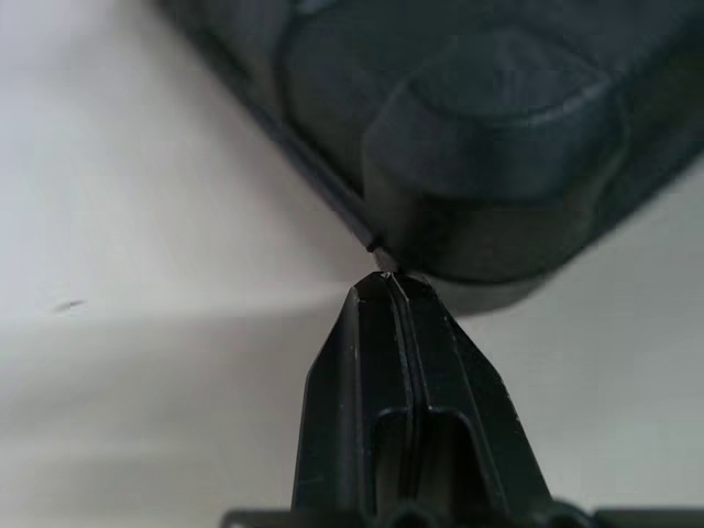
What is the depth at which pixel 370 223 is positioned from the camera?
0.287 feet

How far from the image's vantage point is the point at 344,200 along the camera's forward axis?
0.09 metres

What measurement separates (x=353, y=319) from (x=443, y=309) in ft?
0.05

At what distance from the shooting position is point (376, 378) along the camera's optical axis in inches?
2.43

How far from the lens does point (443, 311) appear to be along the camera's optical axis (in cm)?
7.6

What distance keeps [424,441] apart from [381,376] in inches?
0.43

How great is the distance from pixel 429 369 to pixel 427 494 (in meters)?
0.02

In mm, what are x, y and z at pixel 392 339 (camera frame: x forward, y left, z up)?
(69, -7, -12)

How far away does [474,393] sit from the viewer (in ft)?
0.20

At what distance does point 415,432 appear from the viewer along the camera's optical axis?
6.1 cm

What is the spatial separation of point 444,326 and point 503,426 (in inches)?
0.72

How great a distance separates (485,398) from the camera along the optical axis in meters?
0.06

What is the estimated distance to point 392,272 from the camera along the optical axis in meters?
0.08

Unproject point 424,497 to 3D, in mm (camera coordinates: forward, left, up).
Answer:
(65, -11, -35)

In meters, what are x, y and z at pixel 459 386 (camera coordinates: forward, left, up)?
(0.062, -0.015, -0.018)

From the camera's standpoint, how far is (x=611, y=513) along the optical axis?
5.0 centimetres
